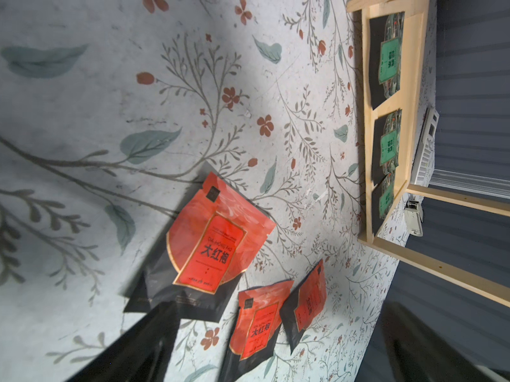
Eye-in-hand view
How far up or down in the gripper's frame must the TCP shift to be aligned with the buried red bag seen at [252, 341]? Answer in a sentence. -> The up/down move of the end effector in its own frame that lines it up with the buried red bag seen at [252, 341] is 135 mm down.
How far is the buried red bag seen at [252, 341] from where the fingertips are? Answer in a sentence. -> The straight-line distance between the gripper tips and the buried red bag seen at [252, 341] is 152 mm.
